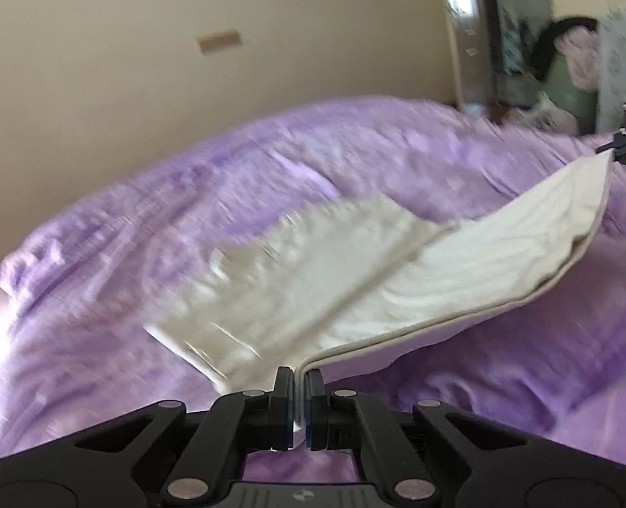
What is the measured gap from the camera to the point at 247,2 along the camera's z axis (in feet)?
6.201

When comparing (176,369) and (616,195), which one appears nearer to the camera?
(176,369)

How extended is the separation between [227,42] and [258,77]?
0.290 m

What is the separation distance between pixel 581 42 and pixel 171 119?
7.398 feet

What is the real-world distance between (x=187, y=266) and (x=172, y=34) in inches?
66.82

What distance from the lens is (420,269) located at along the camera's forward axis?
0.556 metres

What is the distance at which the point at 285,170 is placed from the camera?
1012mm

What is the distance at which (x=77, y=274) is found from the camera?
2.337ft

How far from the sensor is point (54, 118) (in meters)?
1.535

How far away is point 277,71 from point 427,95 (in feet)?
4.281

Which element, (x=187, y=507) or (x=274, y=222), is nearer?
(x=187, y=507)

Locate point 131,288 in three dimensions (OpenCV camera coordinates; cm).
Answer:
(-33.3, 5.9, 65.3)

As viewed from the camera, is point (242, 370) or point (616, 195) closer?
point (242, 370)

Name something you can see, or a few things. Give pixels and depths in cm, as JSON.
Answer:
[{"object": "purple bedspread", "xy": [145, 228], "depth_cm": 83.9}]

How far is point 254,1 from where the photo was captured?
1.906 metres

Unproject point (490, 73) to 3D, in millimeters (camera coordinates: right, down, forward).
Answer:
(1607, -1672, 2977)

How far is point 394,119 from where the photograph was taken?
112.3 cm

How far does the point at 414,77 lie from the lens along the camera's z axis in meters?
2.667
